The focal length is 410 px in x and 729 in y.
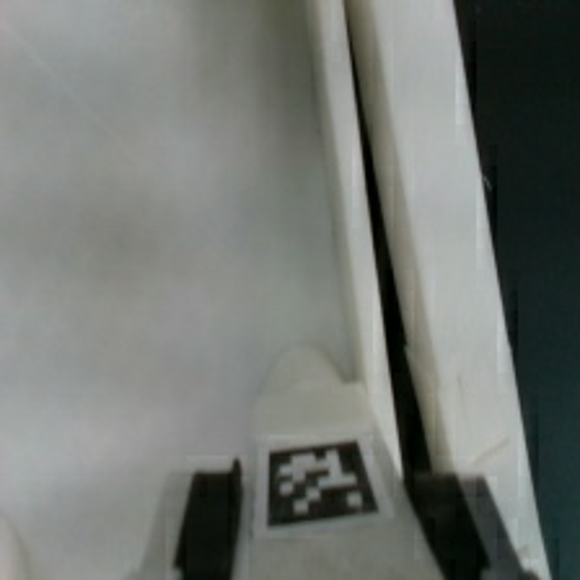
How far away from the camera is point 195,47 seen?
0.428ft

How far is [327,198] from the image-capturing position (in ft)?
0.446

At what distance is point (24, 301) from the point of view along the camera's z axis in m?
0.134

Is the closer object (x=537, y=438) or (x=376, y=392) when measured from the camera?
(x=376, y=392)

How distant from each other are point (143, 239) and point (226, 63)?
4.2cm

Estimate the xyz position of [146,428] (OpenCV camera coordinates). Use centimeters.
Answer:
(-5.0, 2.8, 14.0)

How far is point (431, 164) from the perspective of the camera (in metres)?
0.109

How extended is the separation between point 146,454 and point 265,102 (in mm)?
78

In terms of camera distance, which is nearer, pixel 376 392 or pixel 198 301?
pixel 376 392

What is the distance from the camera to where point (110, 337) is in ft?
0.449

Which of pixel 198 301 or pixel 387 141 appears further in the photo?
pixel 198 301

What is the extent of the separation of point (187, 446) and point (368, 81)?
90 millimetres

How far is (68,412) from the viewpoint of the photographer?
13.8cm

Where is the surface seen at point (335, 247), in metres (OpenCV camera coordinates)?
(0.014, -0.007, 0.137)

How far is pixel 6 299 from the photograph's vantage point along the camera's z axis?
13.4 centimetres

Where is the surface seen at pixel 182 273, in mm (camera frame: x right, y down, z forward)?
(-37, -2, 136)

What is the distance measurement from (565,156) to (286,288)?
0.320 ft

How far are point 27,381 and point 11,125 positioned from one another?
47 mm

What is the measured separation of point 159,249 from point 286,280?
0.139 ft

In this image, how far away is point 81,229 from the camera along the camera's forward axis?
0.133 meters

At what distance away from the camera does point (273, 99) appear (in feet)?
0.436
